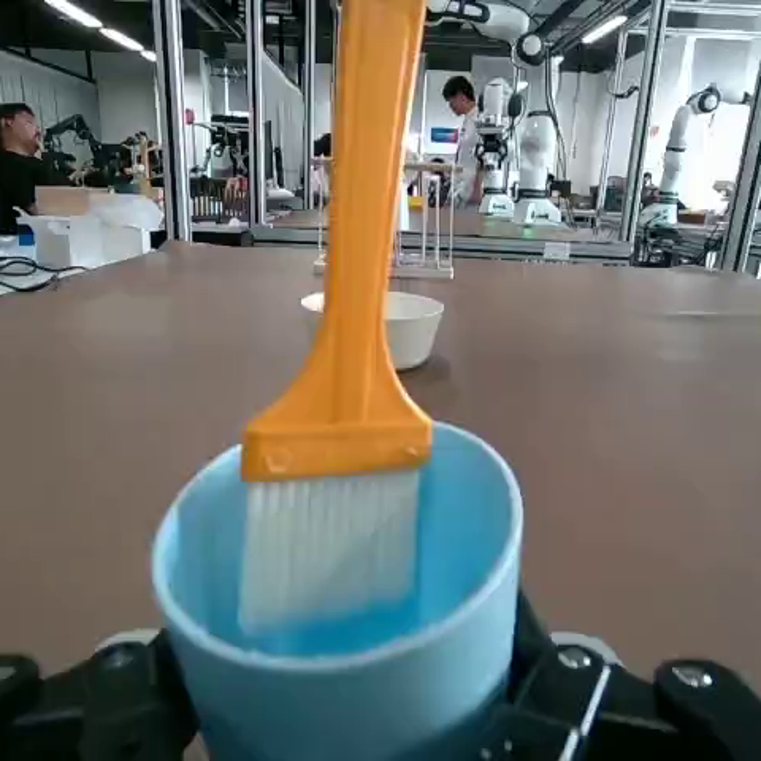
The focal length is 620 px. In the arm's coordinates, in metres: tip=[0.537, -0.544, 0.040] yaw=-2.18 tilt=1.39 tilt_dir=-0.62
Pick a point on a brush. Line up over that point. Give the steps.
Brush: pixel (349, 316)
Going straight down, the gripper lands at: (367, 727)
Gap right in the image ≈ -0.003 m
Gap up in the image ≈ -0.025 m, after correcting for the viewing angle (in raw pixels, the point is above the landing spot)
Image right, in the arm's axes = (cos(yaw), sin(yaw)) = (cos(-2.18), sin(-2.18)) = (-0.572, -0.820)
Image up, in the arm's axes = (-sin(yaw), cos(yaw)) = (0.820, -0.572)
Move = gap right * image right + gap up * image up = -0.003 * (-0.572, -0.820) + (-0.025) * (0.820, -0.572) = (-0.019, 0.017) m
Goal = tip + move = (0.537, -0.544) + (-0.019, 0.017) = (0.518, -0.527) m
Length of the move = sqrt((-0.019)^2 + 0.017^2) = 0.025 m
Lined up before moving (within 0.02 m)? 0.025 >= 0.02, so no
